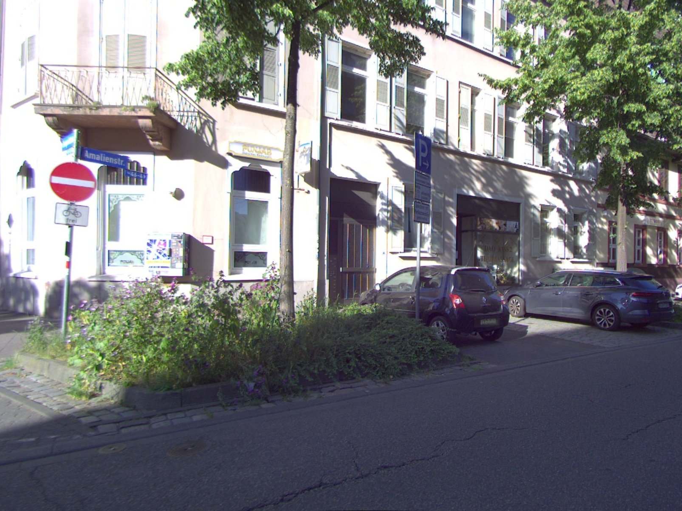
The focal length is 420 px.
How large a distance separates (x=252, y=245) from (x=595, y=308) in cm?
925

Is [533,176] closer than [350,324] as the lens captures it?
No

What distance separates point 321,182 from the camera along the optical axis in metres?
12.7

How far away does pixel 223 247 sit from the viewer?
11.3 m

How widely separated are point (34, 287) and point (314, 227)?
24.4 feet

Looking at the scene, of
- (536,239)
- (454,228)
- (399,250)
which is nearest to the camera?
(399,250)

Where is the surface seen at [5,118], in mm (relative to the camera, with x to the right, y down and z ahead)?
(-9553, -3779, 12753)

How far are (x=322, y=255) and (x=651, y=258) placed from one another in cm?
2185

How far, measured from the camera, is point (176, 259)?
10.4 m

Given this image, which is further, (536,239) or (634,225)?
(634,225)

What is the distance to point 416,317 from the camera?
22.4ft

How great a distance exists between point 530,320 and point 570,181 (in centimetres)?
1150

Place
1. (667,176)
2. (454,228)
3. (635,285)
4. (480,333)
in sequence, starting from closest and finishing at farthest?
(480,333), (635,285), (454,228), (667,176)

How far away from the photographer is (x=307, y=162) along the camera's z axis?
37.9ft

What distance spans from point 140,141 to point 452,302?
8629 mm

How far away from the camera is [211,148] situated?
439 inches

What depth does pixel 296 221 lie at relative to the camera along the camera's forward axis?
1237cm

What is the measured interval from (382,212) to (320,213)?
2.30 m

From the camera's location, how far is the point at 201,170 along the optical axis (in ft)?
36.1

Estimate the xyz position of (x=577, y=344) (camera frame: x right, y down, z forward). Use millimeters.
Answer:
(4519, 1630, 7697)

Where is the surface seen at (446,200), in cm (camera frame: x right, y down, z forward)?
(395, -195, 1537)

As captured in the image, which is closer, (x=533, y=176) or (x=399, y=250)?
(x=399, y=250)

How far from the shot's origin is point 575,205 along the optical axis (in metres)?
19.6
